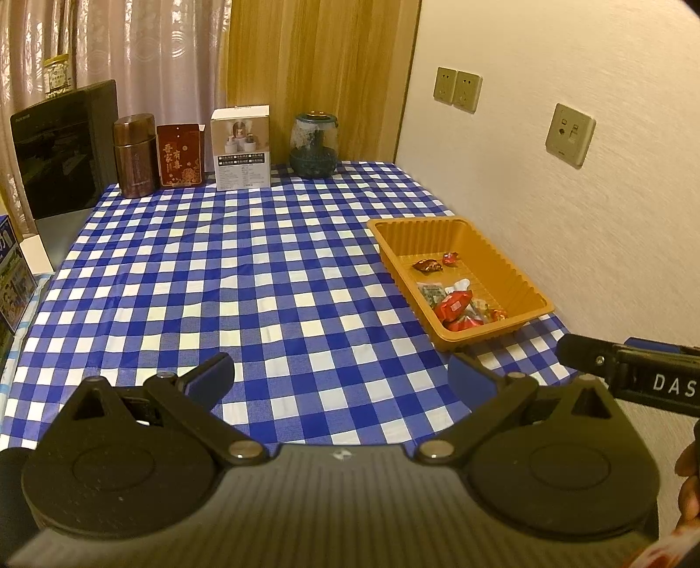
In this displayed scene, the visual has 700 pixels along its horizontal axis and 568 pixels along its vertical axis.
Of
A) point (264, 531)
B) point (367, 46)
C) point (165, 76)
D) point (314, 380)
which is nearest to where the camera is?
point (264, 531)

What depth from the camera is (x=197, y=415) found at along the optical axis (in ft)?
0.232

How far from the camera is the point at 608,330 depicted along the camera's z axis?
38.8 centimetres

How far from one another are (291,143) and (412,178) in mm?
358

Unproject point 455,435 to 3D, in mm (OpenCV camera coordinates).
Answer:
(26, 36, 64)

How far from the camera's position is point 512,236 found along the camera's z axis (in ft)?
1.933

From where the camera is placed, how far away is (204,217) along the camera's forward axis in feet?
2.109

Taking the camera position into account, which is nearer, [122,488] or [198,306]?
[122,488]

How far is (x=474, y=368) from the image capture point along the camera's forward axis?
0.111 metres

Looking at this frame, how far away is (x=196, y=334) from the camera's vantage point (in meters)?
0.405

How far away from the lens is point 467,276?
56.2cm

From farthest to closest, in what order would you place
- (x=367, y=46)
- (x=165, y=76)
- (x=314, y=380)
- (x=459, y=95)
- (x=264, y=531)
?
(x=165, y=76), (x=367, y=46), (x=459, y=95), (x=314, y=380), (x=264, y=531)

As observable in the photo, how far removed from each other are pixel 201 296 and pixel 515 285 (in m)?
0.494

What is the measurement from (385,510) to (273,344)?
0.382 meters

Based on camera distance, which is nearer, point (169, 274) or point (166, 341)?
point (166, 341)

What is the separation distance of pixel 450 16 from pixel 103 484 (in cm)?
94.6

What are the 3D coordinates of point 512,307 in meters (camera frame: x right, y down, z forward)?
(0.280, 0.051, 0.479)

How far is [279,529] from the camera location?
0.129 ft

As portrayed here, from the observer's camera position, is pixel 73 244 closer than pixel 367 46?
Yes

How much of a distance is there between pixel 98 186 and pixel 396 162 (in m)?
0.967

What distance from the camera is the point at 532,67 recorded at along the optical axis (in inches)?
17.32

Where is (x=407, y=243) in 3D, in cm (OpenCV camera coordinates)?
(12.0, -6.0, 58.5)

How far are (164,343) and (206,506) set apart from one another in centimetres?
40.5
